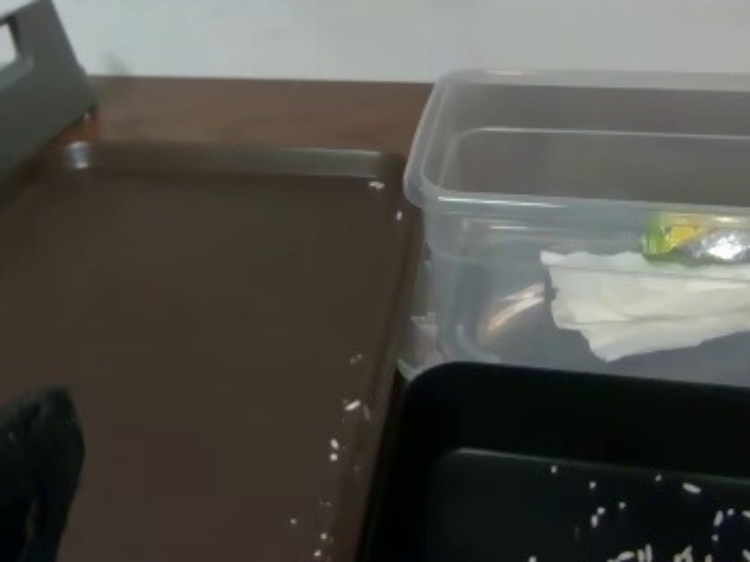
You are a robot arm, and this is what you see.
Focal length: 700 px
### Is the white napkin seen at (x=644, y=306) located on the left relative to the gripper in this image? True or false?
False

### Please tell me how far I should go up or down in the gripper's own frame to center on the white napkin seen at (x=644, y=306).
Down 11.2 centimetres

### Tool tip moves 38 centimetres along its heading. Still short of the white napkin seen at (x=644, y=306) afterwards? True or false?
False

